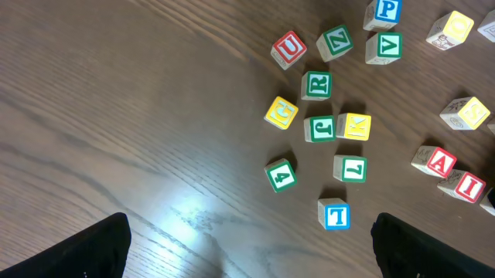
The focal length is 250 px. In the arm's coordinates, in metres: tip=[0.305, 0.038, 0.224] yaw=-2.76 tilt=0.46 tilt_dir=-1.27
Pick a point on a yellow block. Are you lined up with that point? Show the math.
Yellow block: pixel (459, 24)
Where the gripper would land: (241, 164)
Gap right in the image ~ 0.259 m
Gap up in the image ~ 0.174 m
Image right, in the arm's axes = (cos(yaw), sin(yaw)) = (cos(-2.76), sin(-2.76)) = (-0.928, -0.372)
Image up, in the arm's axes = (-sin(yaw), cos(yaw)) = (0.372, -0.928)
Move = gap right * image right + gap up * image up = 0.259 * (-0.928, -0.372) + 0.174 * (0.372, -0.928) = (-0.176, -0.258) m
Goal = tip + move = (0.305, 0.038) + (-0.176, -0.258) = (0.129, -0.220) m
Length of the move = sqrt((-0.176)**2 + (-0.258)**2) = 0.312 m
Lined up (within 0.02 m)? 0.312 >= 0.02, so no
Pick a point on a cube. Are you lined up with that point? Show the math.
Cube: pixel (334, 42)
Where the gripper would land: (241, 164)
Gap right in the image ~ 0.108 m
Gap up in the image ~ 0.149 m
Image right, in the arm's axes = (cos(yaw), sin(yaw)) = (cos(-2.76), sin(-2.76)) = (-0.928, -0.372)
Image up, in the arm's axes = (-sin(yaw), cos(yaw)) = (0.372, -0.928)
Move = gap right * image right + gap up * image up = 0.108 * (-0.928, -0.372) + 0.149 * (0.372, -0.928) = (-0.045, -0.178) m
Goal = tip + move = (0.305, 0.038) + (-0.045, -0.178) = (0.260, -0.140) m
Length of the move = sqrt((-0.045)**2 + (-0.178)**2) = 0.184 m
Lined up (within 0.02 m)? 0.184 >= 0.02, so no
